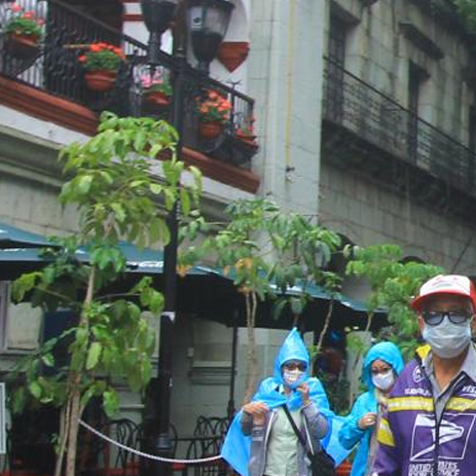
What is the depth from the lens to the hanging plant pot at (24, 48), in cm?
1453.1
